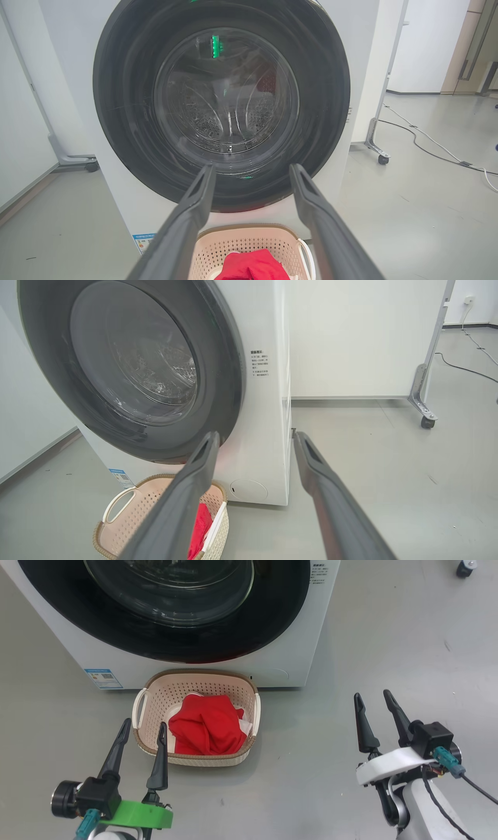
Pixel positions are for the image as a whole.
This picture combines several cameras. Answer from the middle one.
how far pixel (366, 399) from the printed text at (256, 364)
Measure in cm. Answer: Just about 88.3 cm.
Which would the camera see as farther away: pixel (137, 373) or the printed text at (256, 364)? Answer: Pixel (137, 373) is the farther one.
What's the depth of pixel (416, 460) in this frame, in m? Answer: I'd estimate 0.616 m.
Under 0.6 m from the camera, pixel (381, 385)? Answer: No
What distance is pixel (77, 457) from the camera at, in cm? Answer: Maybe 87.6 cm.
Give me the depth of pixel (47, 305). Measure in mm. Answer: About 318 mm from the camera.
